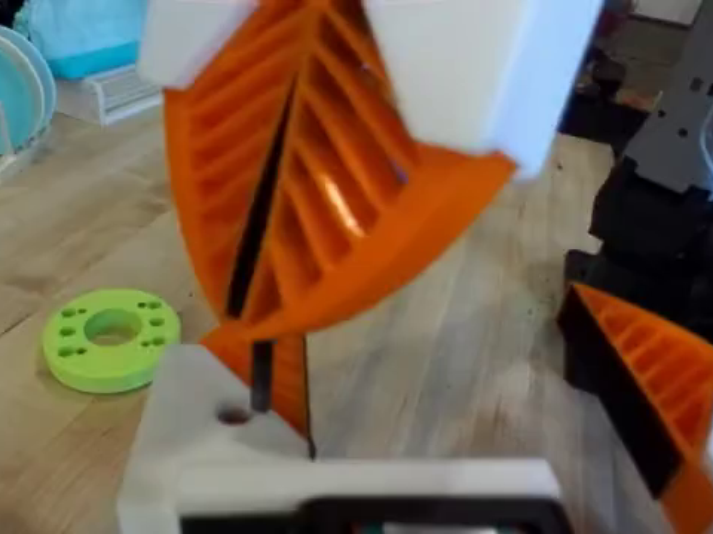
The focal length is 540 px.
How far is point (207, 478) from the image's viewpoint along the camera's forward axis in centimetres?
10.2

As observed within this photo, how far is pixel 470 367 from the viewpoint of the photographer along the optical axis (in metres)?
0.423

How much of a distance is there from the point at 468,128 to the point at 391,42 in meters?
0.021

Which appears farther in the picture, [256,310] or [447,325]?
[447,325]

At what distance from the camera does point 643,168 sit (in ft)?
1.347

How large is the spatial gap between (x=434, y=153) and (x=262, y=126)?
48 millimetres

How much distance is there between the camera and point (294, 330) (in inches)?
4.79

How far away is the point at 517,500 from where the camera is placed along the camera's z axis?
0.284ft

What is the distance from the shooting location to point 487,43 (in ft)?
0.296

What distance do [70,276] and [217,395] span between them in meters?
0.356

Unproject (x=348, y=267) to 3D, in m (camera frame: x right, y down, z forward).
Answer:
(-0.002, 0.000, 0.111)

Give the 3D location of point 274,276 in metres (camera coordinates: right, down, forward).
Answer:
(-0.019, 0.002, 0.122)

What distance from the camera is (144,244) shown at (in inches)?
18.78

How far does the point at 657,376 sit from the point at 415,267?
0.122 metres

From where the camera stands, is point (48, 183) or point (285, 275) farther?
point (48, 183)

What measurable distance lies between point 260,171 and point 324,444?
0.252m

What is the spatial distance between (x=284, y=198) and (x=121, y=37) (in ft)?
2.260

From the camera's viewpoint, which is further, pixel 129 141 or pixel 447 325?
pixel 129 141

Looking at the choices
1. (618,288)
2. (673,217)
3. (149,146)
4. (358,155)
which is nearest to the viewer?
(358,155)

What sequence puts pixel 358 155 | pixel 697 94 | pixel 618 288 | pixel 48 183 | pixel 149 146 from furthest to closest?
pixel 149 146 > pixel 48 183 > pixel 618 288 > pixel 697 94 > pixel 358 155

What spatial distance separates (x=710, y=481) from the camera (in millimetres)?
172

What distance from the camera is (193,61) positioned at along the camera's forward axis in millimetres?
132

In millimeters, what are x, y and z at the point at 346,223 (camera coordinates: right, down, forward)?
(-2, -9, 110)
